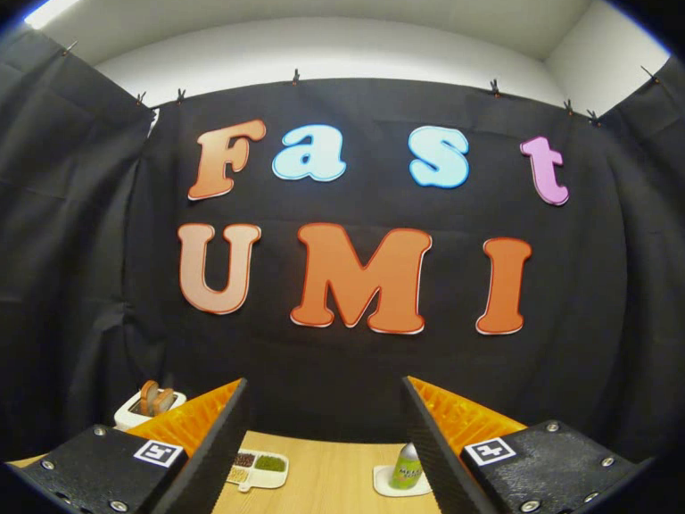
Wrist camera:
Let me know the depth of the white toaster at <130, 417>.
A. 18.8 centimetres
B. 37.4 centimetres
B
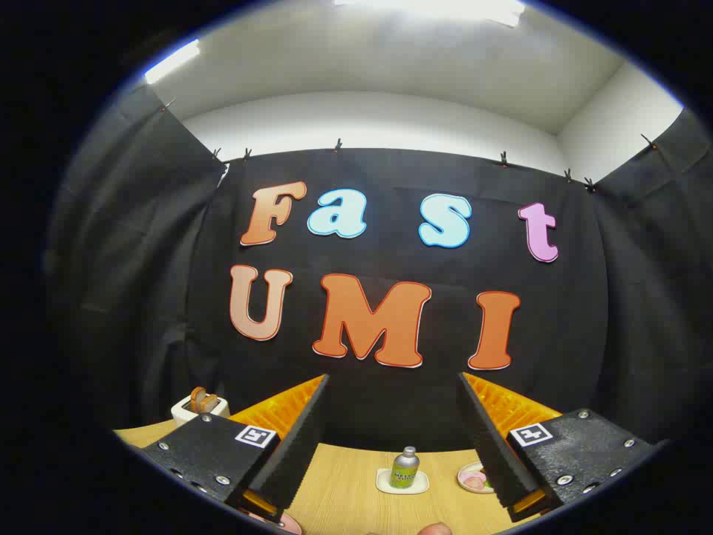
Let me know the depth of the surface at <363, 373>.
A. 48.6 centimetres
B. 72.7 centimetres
B
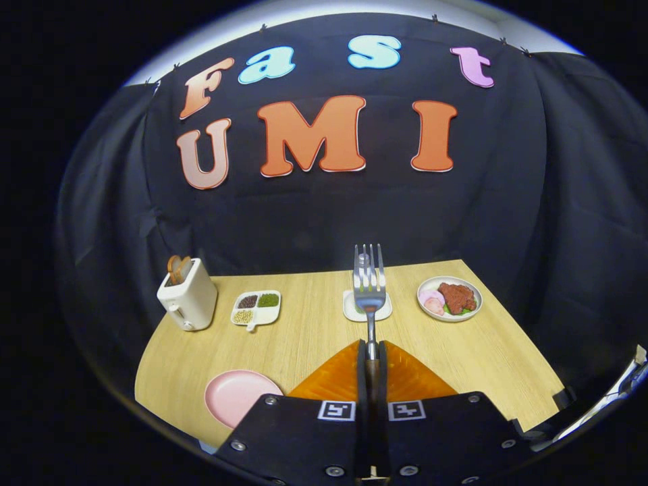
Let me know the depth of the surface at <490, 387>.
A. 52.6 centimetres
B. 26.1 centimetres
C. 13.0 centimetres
B
